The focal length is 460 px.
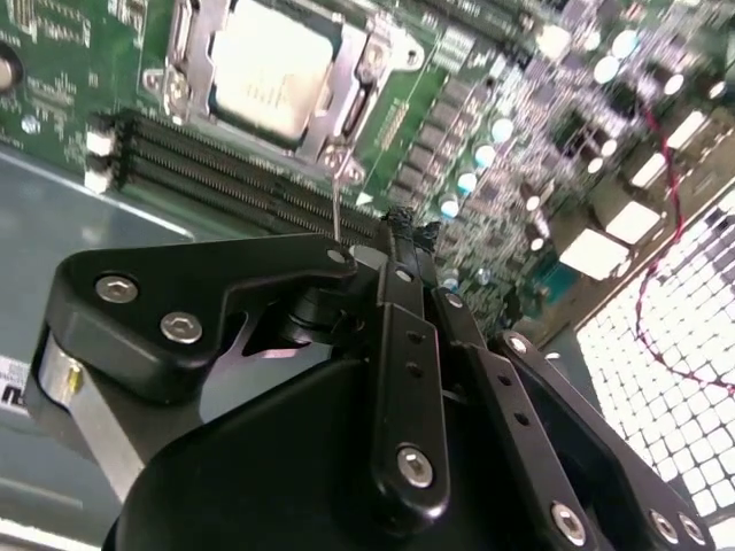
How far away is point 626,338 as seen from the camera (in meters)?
0.174

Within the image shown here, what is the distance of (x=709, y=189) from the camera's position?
162 millimetres

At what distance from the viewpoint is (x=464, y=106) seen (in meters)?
0.181

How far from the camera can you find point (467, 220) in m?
0.216

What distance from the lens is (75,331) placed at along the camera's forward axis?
2.66 inches

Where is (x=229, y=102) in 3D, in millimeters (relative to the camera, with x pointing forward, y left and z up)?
(186, 56, 70)

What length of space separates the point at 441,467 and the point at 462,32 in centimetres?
15.8

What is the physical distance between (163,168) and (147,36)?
57 mm

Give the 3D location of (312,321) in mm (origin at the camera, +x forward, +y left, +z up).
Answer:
(108, 12, -12)

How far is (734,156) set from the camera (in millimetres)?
158

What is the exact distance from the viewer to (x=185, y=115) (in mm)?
196

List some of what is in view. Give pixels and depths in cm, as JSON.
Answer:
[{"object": "frame-shaped cover", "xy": [196, 69], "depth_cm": 18.1}, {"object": "thin metal lever", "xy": [334, 195], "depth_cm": 21.2}, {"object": "chip", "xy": [273, 69], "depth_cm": 17.6}]

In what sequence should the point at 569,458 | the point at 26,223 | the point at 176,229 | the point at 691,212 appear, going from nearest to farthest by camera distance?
the point at 569,458, the point at 691,212, the point at 26,223, the point at 176,229

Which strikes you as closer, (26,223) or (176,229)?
(26,223)

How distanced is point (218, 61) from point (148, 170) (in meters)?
0.068

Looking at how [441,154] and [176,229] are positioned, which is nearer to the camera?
[441,154]

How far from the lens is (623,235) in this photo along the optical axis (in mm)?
180

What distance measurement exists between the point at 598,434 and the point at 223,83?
0.577 feet
